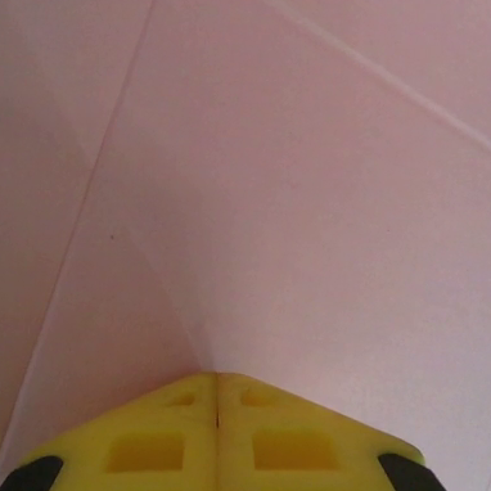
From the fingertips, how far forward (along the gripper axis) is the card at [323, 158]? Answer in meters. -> About 0.024 meters.
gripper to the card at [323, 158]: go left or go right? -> That's right.
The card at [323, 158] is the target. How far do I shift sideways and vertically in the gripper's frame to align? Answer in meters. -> Shift 0.021 meters right and 0.039 meters up.
